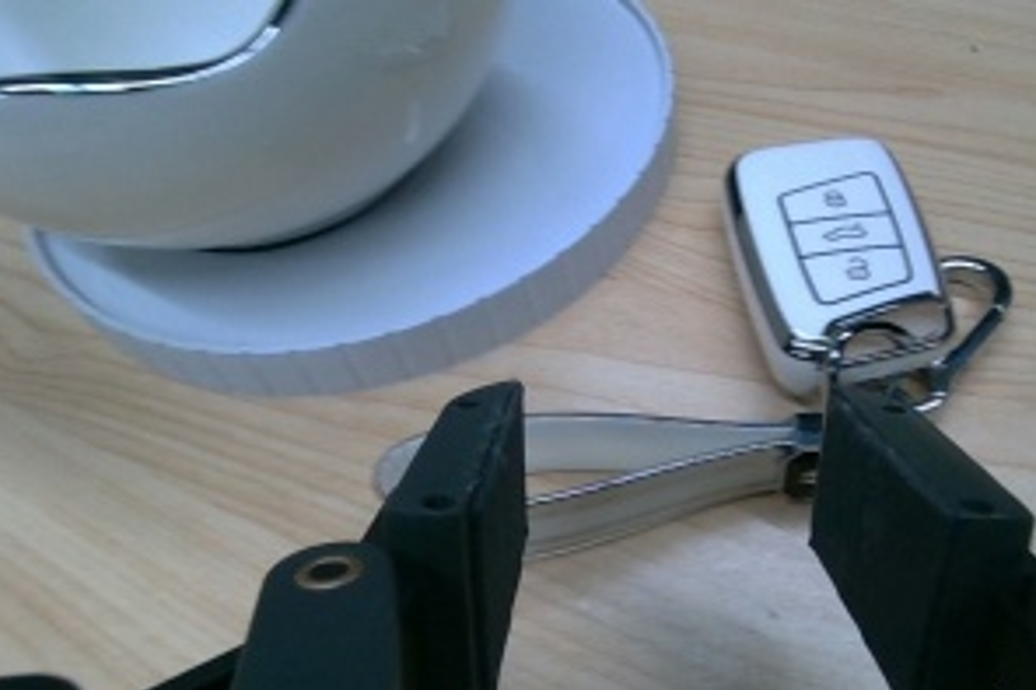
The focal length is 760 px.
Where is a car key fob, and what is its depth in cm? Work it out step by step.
Location: (838, 264)
Opposite edges: (744, 282), (924, 237)
Size in pixels = sqrt((924 - 744)**2 + (282 - 237)**2) = 186 px
Real size ~ 3.7 cm
Depth = focal length * real size / size in pixels = 760 * 3.7 / 186 = 15.1 cm
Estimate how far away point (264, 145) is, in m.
0.126
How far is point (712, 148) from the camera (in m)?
0.200
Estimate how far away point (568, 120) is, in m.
0.189
